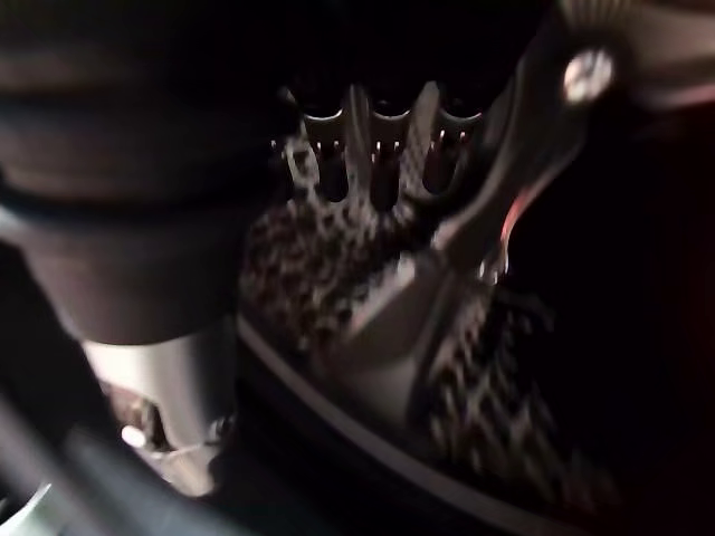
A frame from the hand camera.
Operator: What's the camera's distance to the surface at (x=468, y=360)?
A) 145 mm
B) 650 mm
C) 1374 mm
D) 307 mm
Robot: A
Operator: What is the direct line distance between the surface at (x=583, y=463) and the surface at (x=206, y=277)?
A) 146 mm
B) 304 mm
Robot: A
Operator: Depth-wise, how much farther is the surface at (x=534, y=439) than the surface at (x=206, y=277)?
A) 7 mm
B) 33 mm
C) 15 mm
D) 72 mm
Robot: D
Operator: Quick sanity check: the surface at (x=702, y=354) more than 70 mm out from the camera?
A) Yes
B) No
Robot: A
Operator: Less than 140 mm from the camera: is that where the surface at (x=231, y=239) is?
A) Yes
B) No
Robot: A
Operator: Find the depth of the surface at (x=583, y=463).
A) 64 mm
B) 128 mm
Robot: B
